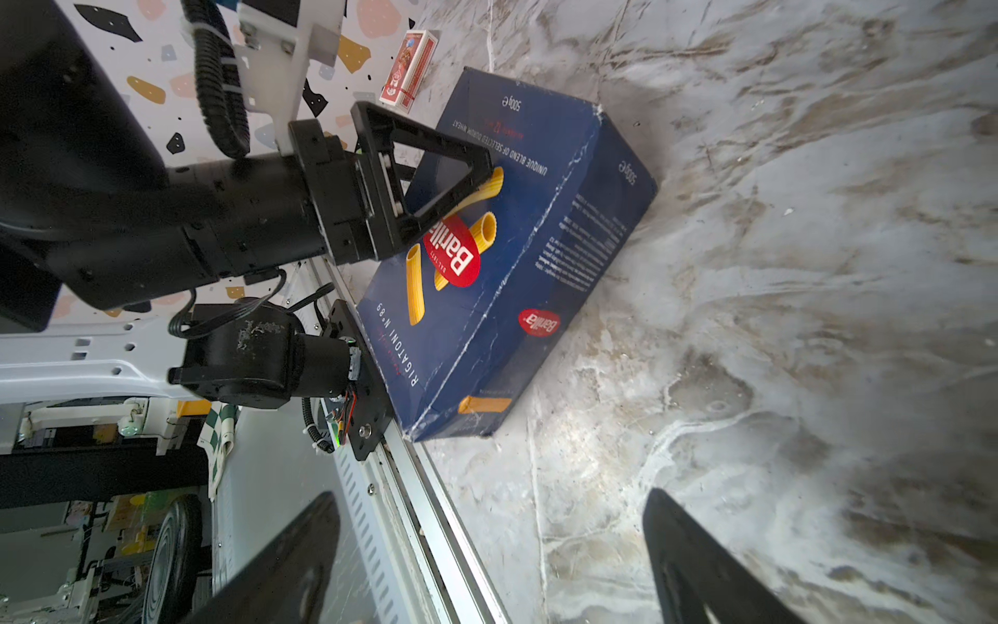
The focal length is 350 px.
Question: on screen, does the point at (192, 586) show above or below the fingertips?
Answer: The point at (192, 586) appears below the fingertips in the image.

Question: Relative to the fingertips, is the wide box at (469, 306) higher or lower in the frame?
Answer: The wide box at (469, 306) is higher in the frame.

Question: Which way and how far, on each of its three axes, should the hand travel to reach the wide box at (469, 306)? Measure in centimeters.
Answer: The move that takes the tool tip to the wide box at (469, 306), in its own frame, is 1 centimeter left, 0 centimeters up and 11 centimeters forward.

